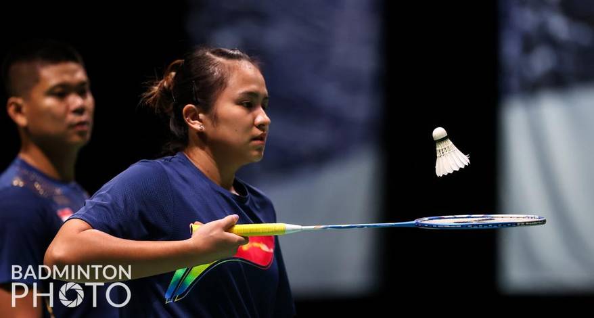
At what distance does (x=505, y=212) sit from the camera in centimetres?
861

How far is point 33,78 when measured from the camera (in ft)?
20.1

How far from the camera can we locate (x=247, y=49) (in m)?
8.46

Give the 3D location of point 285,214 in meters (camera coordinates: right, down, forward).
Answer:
(-0.07, 0.31, 8.79)

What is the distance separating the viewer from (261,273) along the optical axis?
4.45 meters

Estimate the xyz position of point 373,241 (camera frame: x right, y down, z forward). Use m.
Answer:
(0.42, 0.46, 8.89)

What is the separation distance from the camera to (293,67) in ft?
28.8

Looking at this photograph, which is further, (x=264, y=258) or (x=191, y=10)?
(x=191, y=10)

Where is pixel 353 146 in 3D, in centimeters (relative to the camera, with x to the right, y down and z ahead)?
(31, -7, 882)

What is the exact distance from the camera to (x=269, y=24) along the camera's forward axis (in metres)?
8.67

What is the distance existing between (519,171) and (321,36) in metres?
1.32

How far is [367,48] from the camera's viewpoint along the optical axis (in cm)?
887

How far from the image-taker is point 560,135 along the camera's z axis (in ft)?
28.6

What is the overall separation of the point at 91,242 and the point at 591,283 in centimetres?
547

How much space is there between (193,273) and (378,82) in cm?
487

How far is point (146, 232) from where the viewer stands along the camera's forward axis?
3.96 m

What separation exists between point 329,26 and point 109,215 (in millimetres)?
5150

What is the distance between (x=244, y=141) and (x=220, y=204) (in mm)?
193

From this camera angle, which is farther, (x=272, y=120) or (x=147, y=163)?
(x=272, y=120)

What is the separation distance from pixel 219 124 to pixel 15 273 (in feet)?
3.83

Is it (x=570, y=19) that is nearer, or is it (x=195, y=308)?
(x=195, y=308)
